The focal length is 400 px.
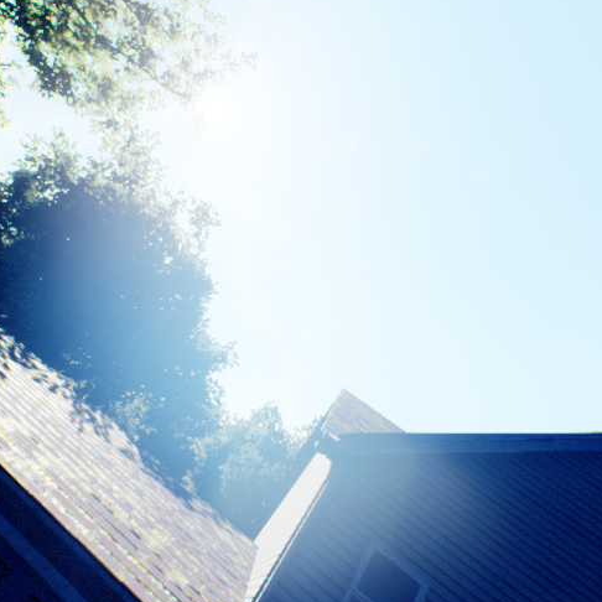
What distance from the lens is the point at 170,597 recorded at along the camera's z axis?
14.9 ft

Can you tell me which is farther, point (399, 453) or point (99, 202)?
point (99, 202)

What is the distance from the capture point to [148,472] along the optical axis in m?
8.96

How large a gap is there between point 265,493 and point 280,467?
2.96 meters

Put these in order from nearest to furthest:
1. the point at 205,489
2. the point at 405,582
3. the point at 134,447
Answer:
the point at 134,447
the point at 405,582
the point at 205,489

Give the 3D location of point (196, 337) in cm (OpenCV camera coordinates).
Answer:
(-1010, 354, 3694)

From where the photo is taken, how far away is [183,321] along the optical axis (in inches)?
1434

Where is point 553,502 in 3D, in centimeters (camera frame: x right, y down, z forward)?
(458, 371, 748)

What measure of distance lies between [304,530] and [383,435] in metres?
2.06

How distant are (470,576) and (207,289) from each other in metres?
33.7

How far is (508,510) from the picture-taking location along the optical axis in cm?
716

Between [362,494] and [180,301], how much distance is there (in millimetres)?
34005

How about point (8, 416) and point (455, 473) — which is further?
point (455, 473)

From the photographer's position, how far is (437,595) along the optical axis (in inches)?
238

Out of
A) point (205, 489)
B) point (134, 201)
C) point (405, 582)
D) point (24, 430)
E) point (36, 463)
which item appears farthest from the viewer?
point (205, 489)

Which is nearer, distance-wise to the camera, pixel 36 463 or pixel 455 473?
pixel 36 463

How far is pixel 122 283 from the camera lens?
107 ft

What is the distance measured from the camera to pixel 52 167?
27.8 meters

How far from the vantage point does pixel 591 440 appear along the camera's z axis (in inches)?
317

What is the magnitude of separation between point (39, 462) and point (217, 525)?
206 inches

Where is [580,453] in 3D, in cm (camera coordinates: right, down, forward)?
(556, 309, 828)

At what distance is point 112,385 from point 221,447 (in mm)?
13253

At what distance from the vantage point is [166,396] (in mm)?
38818
